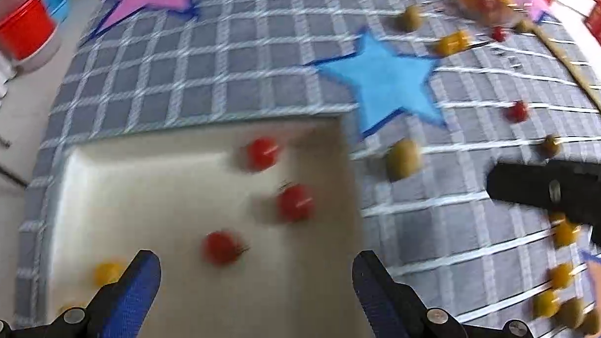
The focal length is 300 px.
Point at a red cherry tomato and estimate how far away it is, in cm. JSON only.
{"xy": [295, 200], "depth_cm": 18.0}
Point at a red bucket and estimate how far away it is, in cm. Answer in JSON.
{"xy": [29, 26], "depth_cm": 101.1}
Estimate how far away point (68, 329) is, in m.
0.063
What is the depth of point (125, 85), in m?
0.269
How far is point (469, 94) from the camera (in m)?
0.224
